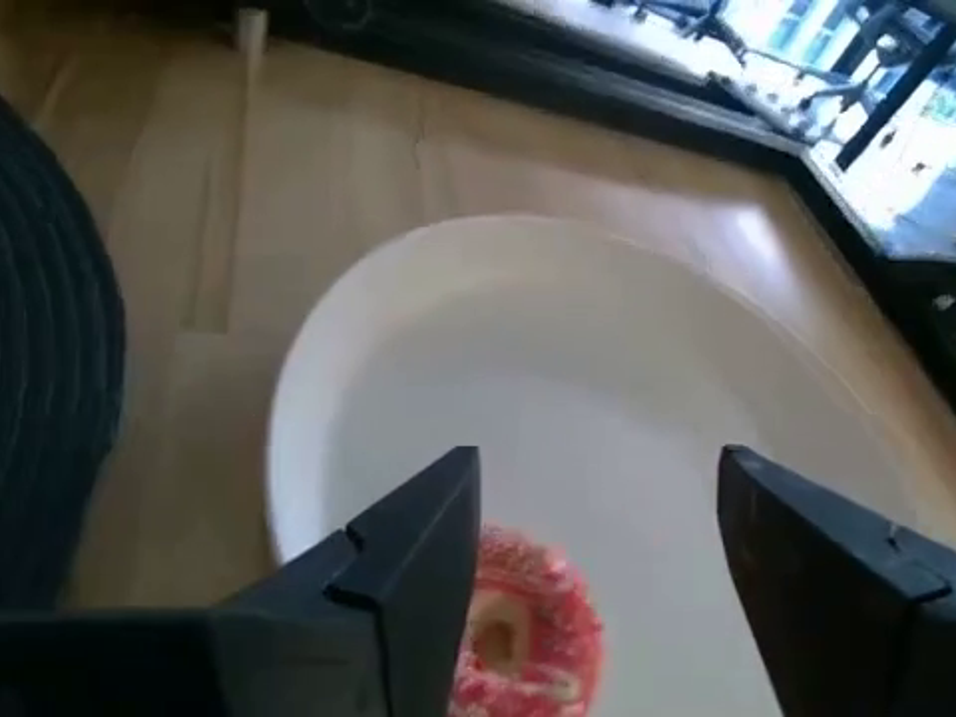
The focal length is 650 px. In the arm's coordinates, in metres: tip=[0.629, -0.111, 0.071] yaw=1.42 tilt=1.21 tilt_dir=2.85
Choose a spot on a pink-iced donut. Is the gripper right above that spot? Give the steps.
Pink-iced donut: at (518, 628)
Spot straight below the gripper: (510, 602)
Offset right in the image ≈ 0.003 m
Offset up in the image ≈ -0.005 m
Image right, in the arm's axes = (cos(yaw), sin(yaw)) = (cos(1.42), sin(1.42)) = (0.150, 0.989)
Image up, in the arm's axes = (-sin(yaw), cos(yaw)) = (-0.989, 0.150)
Move = offset right * image right + offset up * image up = 0.003 * (0.150, 0.989) + (-0.005) * (-0.989, 0.150) = (0.005, 0.002) m
Target = tip + move = (0.629, -0.111) + (0.005, 0.002) = (0.634, -0.109) m
Length of the move = sqrt(0.005^2 + 0.002^2) = 0.005 m
Lined up (within 0.02 m)? 0.005 < 0.02, so yes
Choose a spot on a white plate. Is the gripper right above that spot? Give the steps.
White plate: at (554, 379)
Spot straight below the gripper: (510, 602)
Offset right in the image ≈ 0.015 m
Offset up in the image ≈ 0.082 m
Image right, in the arm's axes = (cos(yaw), sin(yaw)) = (cos(1.42), sin(1.42)) = (0.150, 0.989)
Image up, in the arm's axes = (-sin(yaw), cos(yaw)) = (-0.989, 0.150)
Move = offset right * image right + offset up * image up = 0.015 * (0.150, 0.989) + 0.082 * (-0.989, 0.150) = (-0.079, 0.027) m
Target = tip + move = (0.629, -0.111) + (-0.079, 0.027) = (0.550, -0.084) m
Length of the move = sqrt((-0.079)^2 + 0.027^2) = 0.083 m
Lined up (within 0.02 m)? 0.083 >= 0.02, so no
